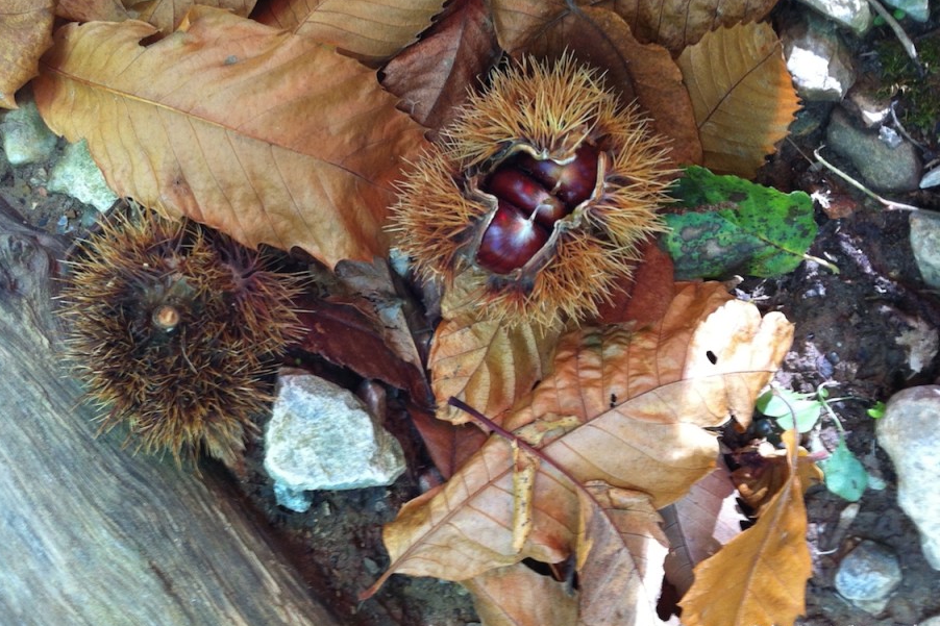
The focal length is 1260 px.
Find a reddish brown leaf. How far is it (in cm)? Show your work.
Position in the image: (233, 128)
Opposite edges: (45, 65), (394, 179)
Apparent size = sqrt((394 - 45)^2 + (179 - 65)^2) = 367 px
Real size ≈ 10.2 cm
Depth = focal length * real size / apparent size = 1260 * 10.2 / 367 = 35.0 cm
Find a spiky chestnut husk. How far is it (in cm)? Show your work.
Position in the image: (536, 195)
Opposite edges: (426, 276), (636, 111)
Apparent size = sqrt((636 - 426)^2 + (276 - 111)^2) = 267 px
Real size ≈ 7.3 cm
Depth = focal length * real size / apparent size = 1260 * 7.3 / 267 = 34.4 cm
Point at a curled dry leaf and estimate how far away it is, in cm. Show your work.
Position in the image: (603, 456)
Opposite edges: (370, 591), (780, 315)
Apparent size = sqrt((780 - 370)^2 + (591 - 315)^2) = 494 px
Real size ≈ 13.9 cm
Depth = focal length * real size / apparent size = 1260 * 13.9 / 494 = 35.5 cm
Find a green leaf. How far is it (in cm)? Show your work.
Position in the image: (735, 227)
Opposite edges: (666, 221), (816, 233)
Apparent size = sqrt((816 - 666)^2 + (233 - 221)^2) = 150 px
Real size ≈ 4.4 cm
Depth = focal length * real size / apparent size = 1260 * 4.4 / 150 = 37.0 cm
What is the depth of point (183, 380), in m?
0.35
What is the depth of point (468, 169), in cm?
34.8
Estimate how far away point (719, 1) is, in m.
0.36
